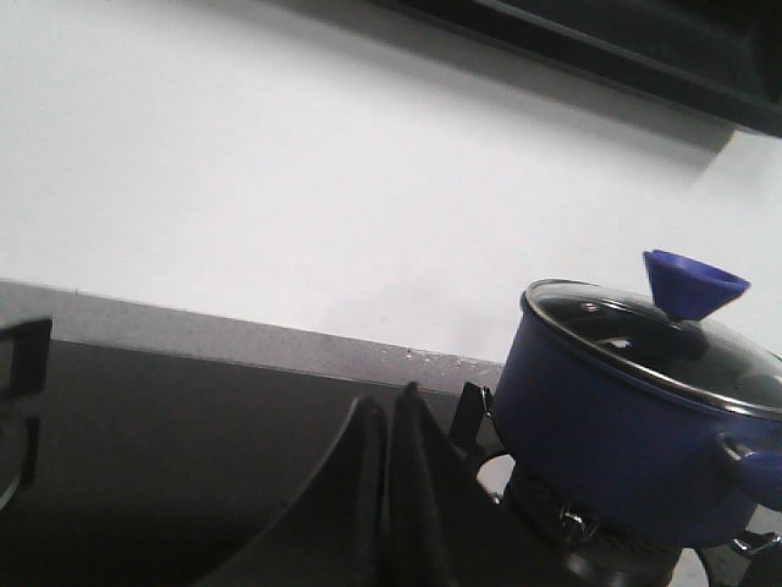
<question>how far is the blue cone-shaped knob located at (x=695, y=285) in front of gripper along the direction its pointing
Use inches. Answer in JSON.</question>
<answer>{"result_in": 8.1}</answer>
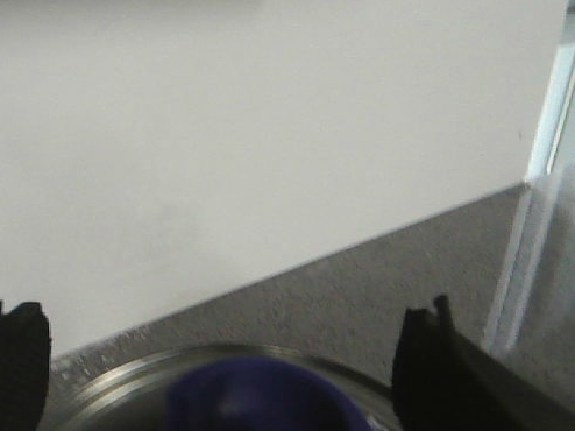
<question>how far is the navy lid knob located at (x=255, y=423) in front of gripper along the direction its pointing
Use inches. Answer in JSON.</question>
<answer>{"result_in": 1.2}</answer>
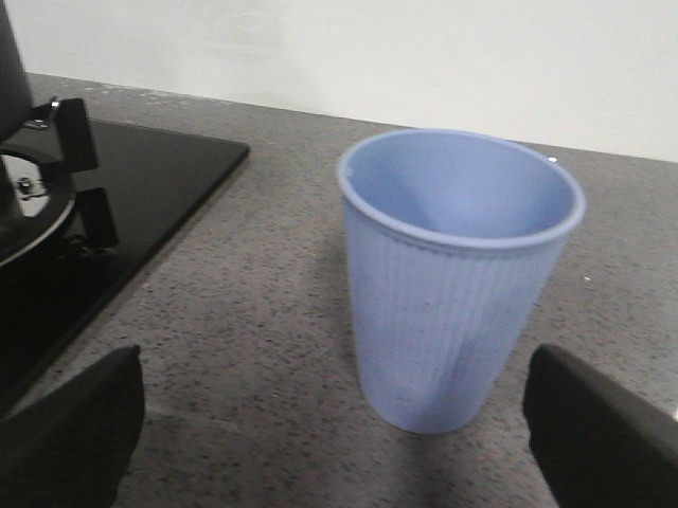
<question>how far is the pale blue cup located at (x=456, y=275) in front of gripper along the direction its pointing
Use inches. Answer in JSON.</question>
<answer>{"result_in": 1.6}</answer>
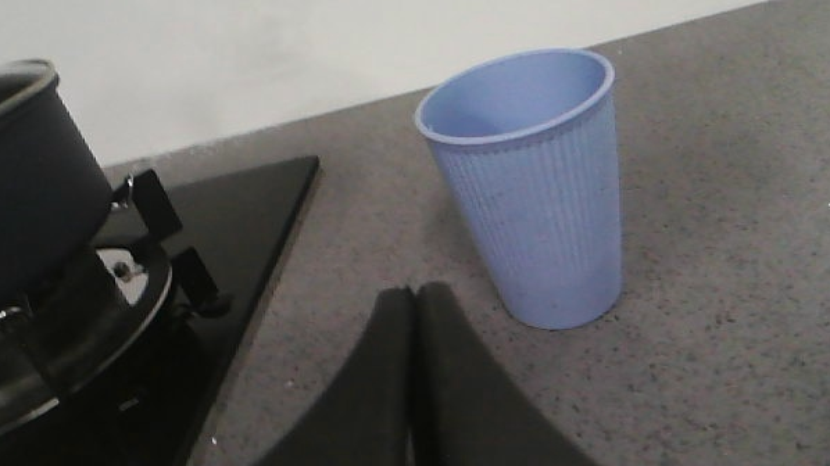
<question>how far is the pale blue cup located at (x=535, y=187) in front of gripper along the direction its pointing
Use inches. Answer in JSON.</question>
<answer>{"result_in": 5.2}</answer>
